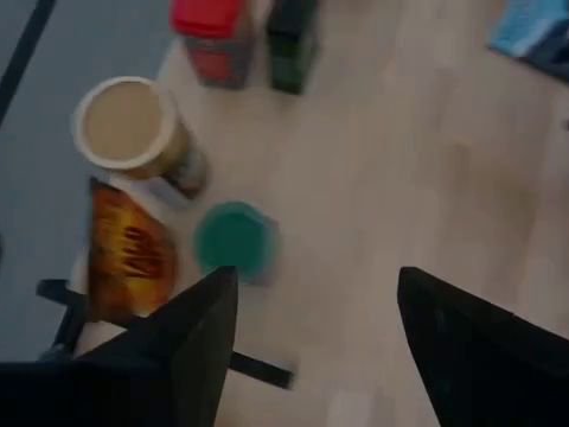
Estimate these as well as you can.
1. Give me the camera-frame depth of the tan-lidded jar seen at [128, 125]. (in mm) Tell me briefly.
Depth: 213 mm.
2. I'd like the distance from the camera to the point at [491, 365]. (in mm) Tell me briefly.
66 mm.
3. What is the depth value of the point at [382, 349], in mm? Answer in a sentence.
I'd say 421 mm.
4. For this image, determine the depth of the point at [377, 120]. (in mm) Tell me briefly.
477 mm, roughly.
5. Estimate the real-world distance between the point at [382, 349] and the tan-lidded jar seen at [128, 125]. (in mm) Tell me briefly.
Looks like 348 mm.
